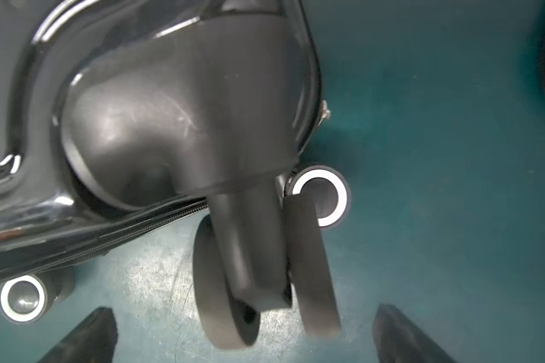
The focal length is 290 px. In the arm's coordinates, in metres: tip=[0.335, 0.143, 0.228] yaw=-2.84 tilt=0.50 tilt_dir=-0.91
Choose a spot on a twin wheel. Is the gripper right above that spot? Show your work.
Twin wheel: pixel (266, 280)
Going straight down, the gripper lands at: (239, 311)
Gap right in the picture ~ 0.011 m
Gap up in the picture ~ 0.015 m
Picture right, in the arm's axes = (cos(yaw), sin(yaw)) = (cos(-2.84), sin(-2.84)) = (-0.955, -0.297)
Picture up, in the arm's axes = (-sin(yaw), cos(yaw)) = (0.297, -0.955)
Move = gap right * picture right + gap up * picture up = 0.011 * (-0.955, -0.297) + 0.015 * (0.297, -0.955) = (-0.006, -0.018) m
Goal = tip + move = (0.335, 0.143) + (-0.006, -0.018) = (0.329, 0.125) m
Distance to move = sqrt((-0.006)**2 + (-0.018)**2) = 0.019 m
Lined up (within 0.02 m)? 0.019 < 0.02, so yes
